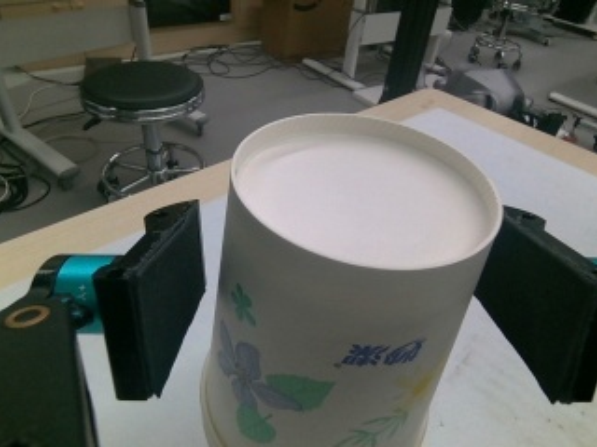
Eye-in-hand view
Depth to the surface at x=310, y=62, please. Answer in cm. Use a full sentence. In this image, the depth of the surface at x=310, y=62 is roughly 242.0 centimetres.
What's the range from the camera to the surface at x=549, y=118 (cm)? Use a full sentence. The surface at x=549, y=118 is at a depth of 169.1 centimetres.
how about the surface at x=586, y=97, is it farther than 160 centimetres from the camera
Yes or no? Yes
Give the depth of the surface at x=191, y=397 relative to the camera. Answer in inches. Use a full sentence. Measured from the camera, the surface at x=191, y=397 is 9.2 inches away.
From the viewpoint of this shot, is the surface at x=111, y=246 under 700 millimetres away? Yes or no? Yes
